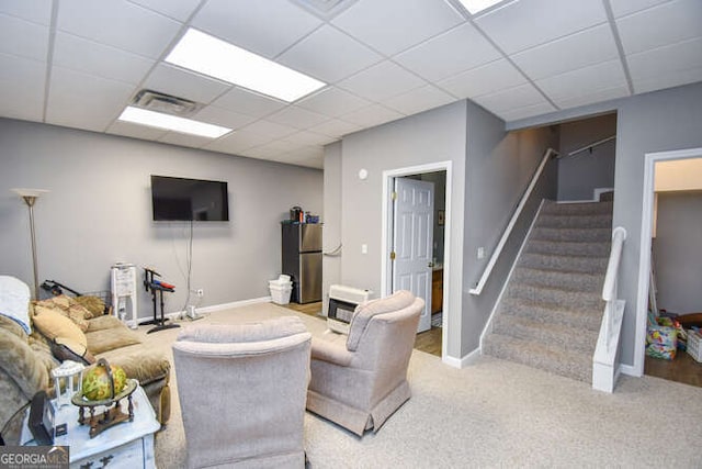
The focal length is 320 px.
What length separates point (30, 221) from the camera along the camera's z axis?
3664 millimetres

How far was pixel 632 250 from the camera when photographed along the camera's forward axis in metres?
3.02

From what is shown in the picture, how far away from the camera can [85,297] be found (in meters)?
3.77

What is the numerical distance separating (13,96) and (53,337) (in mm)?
2397

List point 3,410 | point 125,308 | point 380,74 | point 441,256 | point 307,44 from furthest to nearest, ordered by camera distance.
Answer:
1. point 441,256
2. point 125,308
3. point 380,74
4. point 307,44
5. point 3,410

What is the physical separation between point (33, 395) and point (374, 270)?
3.13 m

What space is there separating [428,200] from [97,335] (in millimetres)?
3957

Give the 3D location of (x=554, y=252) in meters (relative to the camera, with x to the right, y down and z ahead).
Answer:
(2.82, 0.24, 4.38)

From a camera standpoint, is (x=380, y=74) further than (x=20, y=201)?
No

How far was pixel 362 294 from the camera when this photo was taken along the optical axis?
13.0 feet

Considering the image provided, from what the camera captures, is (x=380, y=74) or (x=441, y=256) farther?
(x=441, y=256)

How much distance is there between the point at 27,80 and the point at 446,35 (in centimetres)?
339

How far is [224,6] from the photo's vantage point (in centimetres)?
179

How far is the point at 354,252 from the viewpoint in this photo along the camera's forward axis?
428 centimetres

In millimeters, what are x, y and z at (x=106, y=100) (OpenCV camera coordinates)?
(-2383, -1307, 3084)

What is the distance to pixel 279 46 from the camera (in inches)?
86.3

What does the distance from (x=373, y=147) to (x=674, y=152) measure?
286 cm

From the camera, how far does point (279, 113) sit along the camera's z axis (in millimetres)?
3473

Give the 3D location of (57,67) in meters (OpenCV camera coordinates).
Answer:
(-2.27, -1.29, 2.44)

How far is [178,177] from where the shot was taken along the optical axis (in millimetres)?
4859

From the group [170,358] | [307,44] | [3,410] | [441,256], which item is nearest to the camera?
[3,410]

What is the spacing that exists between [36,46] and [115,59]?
44cm

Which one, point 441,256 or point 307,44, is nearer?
point 307,44
